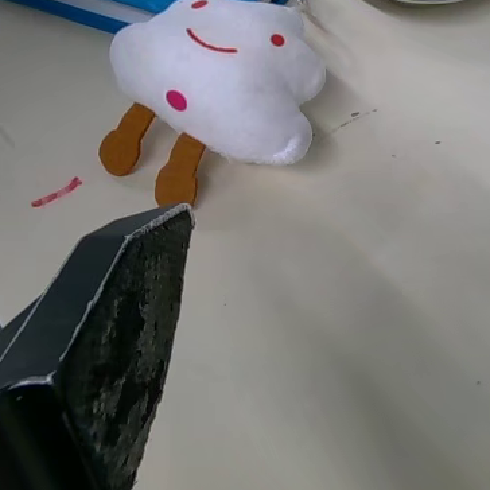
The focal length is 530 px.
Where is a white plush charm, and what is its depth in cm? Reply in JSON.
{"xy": [222, 66], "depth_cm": 19.3}
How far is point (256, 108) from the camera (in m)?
0.194
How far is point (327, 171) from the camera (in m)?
0.217
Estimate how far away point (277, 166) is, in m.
0.219
